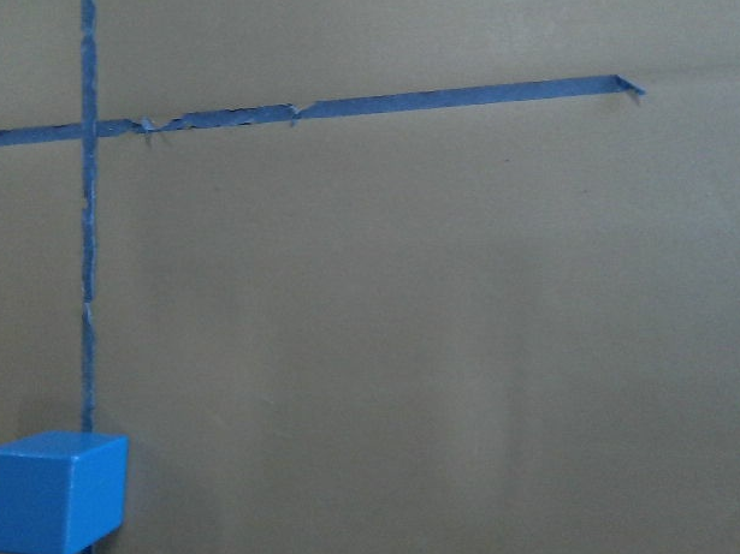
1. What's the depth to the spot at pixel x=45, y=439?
12.0in
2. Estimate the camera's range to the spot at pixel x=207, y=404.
12.5in
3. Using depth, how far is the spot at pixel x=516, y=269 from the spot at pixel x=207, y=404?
7.5in
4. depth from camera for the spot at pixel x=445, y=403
11.9in
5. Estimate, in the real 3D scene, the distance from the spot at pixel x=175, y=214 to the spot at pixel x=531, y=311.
8.3in
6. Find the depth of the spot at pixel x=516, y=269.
11.9in
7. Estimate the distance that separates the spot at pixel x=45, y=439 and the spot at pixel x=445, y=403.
8.6in
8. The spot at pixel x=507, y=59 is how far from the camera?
12.2in
